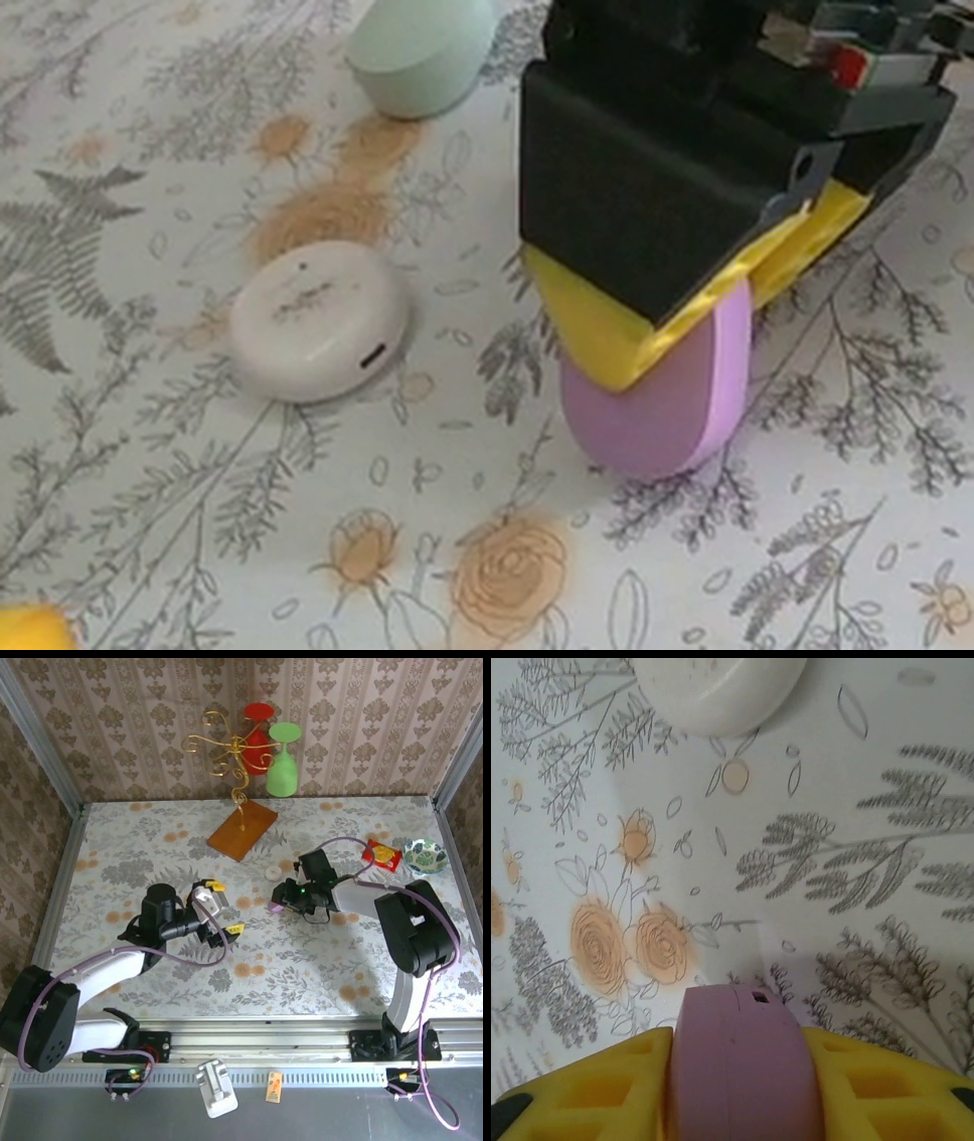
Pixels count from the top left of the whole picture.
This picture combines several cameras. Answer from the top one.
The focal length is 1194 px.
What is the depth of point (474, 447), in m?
0.30
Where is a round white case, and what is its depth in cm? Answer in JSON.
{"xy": [319, 321], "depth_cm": 31.2}
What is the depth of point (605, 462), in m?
0.28
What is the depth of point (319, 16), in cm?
45.9
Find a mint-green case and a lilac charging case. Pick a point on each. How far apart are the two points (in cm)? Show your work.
Mint-green case: pixel (425, 44), depth ≈ 38.6 cm
Lilac charging case: pixel (664, 373), depth ≈ 25.9 cm
Difference across the image ≈ 11.8 cm
Depth difference = 38.6 − 25.9 = 12.7 cm
Distance = √(difference across the image² + depth difference²) = √(11.8² + 12.7²) = 17.3 cm
